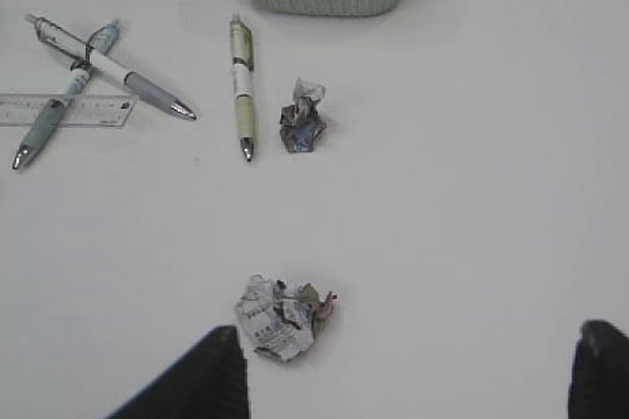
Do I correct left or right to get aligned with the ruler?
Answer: left
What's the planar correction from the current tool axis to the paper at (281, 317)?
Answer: left: 6.1 centimetres; down: 12.2 centimetres
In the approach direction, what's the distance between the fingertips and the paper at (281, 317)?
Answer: 18.8 centimetres
